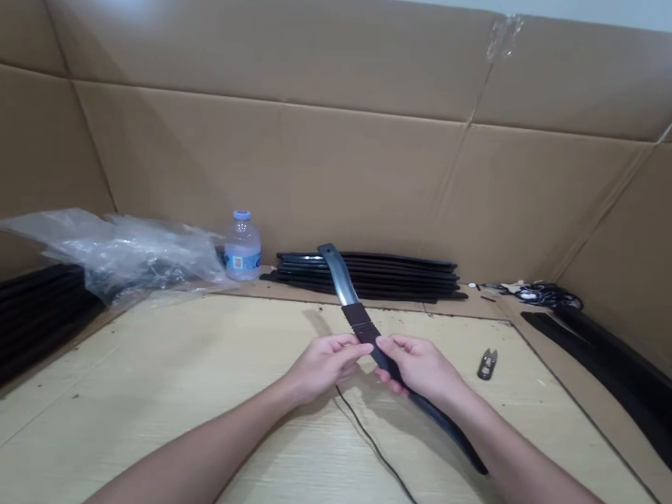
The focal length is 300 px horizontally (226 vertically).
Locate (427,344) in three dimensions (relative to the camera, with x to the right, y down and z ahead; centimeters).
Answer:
(10.6, 14.2, 32.6)

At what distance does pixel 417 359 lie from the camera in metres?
0.296

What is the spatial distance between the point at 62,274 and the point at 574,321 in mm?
948

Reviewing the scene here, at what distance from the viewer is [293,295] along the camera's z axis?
61.0 cm

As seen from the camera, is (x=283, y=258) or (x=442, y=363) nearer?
(x=442, y=363)

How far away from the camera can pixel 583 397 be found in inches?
15.07

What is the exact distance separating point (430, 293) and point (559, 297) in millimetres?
319

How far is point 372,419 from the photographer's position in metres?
0.331

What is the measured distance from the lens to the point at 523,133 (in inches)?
22.15

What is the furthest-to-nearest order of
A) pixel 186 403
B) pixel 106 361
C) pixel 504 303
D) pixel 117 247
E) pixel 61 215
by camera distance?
pixel 504 303 → pixel 61 215 → pixel 117 247 → pixel 106 361 → pixel 186 403

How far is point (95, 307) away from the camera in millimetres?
510

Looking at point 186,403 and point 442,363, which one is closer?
point 442,363

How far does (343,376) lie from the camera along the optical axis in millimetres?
337

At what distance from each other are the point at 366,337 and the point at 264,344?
0.200 m

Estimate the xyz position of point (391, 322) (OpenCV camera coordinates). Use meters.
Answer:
(0.107, 0.180, 0.549)

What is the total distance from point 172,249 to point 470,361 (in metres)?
0.559

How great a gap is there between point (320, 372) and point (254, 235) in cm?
42.3

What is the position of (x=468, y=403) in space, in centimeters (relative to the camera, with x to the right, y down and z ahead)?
(12.6, 19.1, 25.6)

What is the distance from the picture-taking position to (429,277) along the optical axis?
64.7 centimetres

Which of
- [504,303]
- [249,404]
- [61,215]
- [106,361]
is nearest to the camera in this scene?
[249,404]

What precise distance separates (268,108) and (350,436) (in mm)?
692

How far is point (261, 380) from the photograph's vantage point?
39.7 cm

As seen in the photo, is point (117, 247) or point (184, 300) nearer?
point (117, 247)
